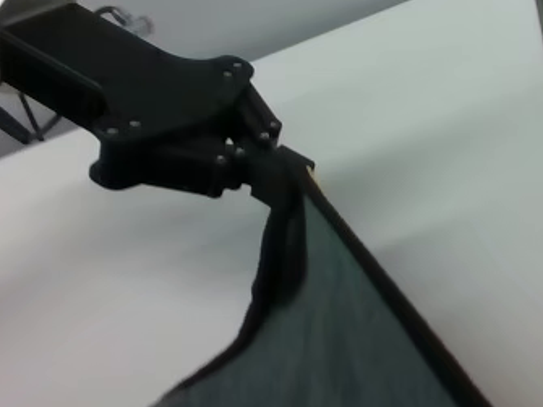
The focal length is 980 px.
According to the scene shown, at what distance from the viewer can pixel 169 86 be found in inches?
17.68

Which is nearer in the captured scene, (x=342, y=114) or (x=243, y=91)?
(x=243, y=91)

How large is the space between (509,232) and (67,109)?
23.8 cm

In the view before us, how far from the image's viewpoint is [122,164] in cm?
43.0

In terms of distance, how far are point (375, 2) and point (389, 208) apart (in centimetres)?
35.9

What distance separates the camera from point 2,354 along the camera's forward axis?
22.74 inches

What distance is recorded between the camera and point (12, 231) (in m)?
0.706

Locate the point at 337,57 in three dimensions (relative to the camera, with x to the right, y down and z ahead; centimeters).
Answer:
(5.5, -12.2, 81.5)

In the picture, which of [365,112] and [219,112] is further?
[365,112]

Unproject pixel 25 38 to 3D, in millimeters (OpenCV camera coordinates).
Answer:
(-110, -75, 454)

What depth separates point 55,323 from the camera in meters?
0.588

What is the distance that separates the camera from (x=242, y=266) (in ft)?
1.912

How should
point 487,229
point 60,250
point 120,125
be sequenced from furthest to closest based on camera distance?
1. point 60,250
2. point 487,229
3. point 120,125

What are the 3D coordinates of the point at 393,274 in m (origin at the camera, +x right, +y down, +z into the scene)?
(0.065, 0.038, 0.522)

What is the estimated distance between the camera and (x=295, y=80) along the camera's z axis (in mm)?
793

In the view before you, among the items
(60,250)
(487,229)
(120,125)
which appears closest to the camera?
(120,125)

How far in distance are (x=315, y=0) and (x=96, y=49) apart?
438 mm

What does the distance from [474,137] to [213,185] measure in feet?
0.821

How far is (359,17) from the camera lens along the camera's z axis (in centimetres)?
89.2

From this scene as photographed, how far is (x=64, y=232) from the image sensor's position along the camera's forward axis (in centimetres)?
68.2

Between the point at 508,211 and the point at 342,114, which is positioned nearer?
the point at 508,211

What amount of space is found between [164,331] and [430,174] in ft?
0.611

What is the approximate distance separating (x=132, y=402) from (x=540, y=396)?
8.00 inches
